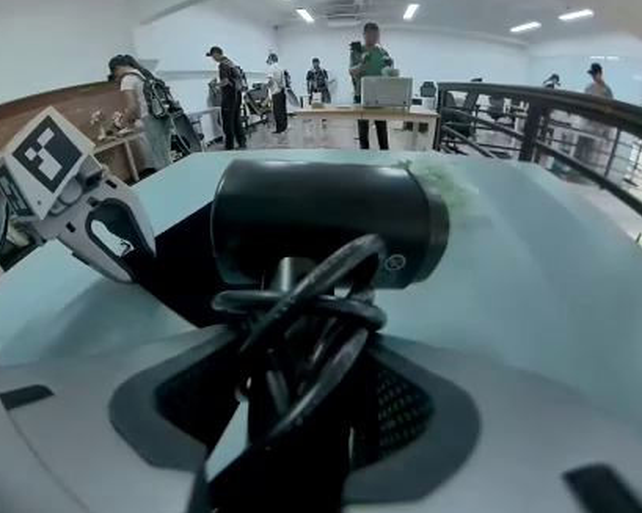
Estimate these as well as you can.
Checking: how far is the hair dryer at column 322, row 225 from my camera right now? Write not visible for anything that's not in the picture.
Looks like 4.2 inches.
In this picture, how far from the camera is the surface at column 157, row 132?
It's 60.2 inches away.
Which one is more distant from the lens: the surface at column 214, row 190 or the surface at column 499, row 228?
That would be the surface at column 214, row 190.
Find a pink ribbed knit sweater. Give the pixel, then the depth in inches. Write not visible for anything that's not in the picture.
not visible
